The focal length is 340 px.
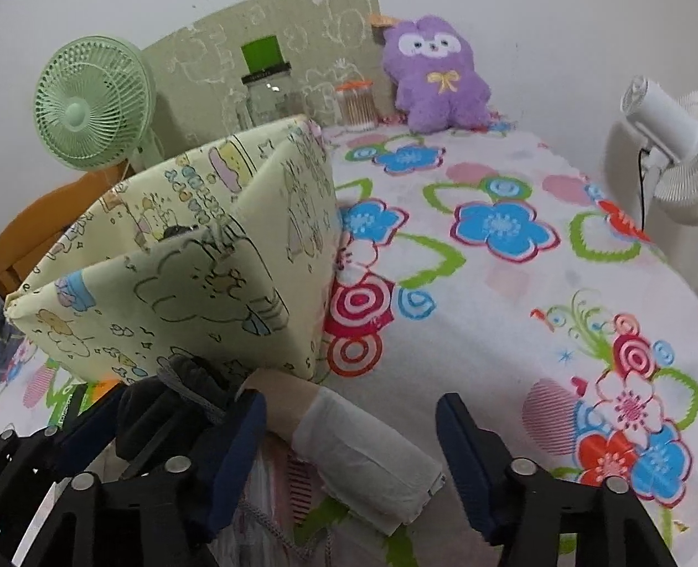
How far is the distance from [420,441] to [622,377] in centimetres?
10.6

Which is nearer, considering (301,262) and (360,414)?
(360,414)

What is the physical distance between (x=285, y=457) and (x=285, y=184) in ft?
0.40

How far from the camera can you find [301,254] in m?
0.16

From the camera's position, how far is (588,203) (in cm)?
23.4

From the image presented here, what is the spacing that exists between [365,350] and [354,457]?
7.0 centimetres

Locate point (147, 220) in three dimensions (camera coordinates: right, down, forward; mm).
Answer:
(-180, -60, 265)

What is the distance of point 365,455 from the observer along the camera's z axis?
0.368 feet

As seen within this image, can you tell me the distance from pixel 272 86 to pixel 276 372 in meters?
0.41

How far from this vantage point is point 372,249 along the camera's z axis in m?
0.24

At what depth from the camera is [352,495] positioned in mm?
110

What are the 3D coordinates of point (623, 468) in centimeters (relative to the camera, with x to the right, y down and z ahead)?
(11.6, 7.4, 9.1)

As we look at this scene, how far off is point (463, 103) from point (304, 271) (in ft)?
1.24

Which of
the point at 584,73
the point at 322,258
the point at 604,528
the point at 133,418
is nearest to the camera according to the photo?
the point at 604,528

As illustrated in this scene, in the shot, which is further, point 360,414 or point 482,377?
point 482,377

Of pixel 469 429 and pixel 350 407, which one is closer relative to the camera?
pixel 469 429

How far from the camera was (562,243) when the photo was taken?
204 millimetres

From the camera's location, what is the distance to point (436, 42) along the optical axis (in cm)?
39.2

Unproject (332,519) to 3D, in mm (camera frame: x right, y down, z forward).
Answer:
(-7, 94, 113)

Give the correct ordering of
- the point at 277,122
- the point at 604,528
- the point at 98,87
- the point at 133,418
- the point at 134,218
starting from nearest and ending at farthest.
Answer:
the point at 604,528 < the point at 133,418 < the point at 277,122 < the point at 134,218 < the point at 98,87

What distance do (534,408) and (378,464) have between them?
7.4 centimetres

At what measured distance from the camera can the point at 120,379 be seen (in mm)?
171

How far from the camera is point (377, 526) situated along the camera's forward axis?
10.5cm
